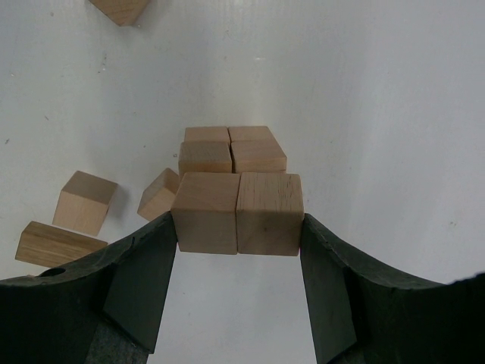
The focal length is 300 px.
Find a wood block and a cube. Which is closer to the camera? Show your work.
Wood block: at (206, 199), depth ~ 13.7 cm
Cube: at (86, 196), depth ~ 20.0 cm
Compare the depths: 13.7 < 20.0
Closer: wood block
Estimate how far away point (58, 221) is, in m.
0.203
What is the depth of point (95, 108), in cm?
19.9
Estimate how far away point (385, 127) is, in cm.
23.7
